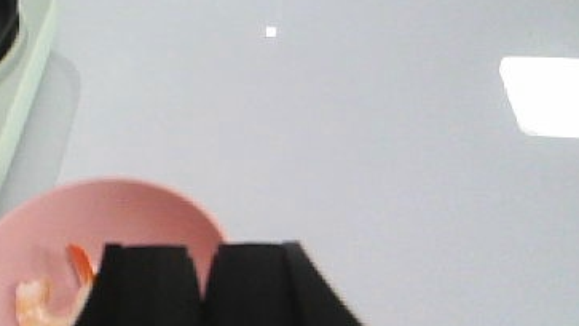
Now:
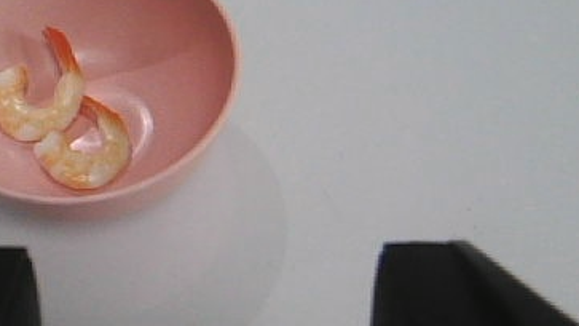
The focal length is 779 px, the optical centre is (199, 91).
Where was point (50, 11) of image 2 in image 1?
[72, 231]
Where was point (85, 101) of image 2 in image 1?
hidden
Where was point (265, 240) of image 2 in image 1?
out of view
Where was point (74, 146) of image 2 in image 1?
out of view
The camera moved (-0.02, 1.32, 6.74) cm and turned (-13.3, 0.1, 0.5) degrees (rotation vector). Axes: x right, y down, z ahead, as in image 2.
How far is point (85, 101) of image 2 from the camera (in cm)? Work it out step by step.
Match in image 1: hidden, so can't triangulate
Depth ≈ 37.5 cm
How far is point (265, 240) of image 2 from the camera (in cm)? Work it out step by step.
Match in image 1: out of view, so can't triangulate
Depth ≈ 34.4 cm
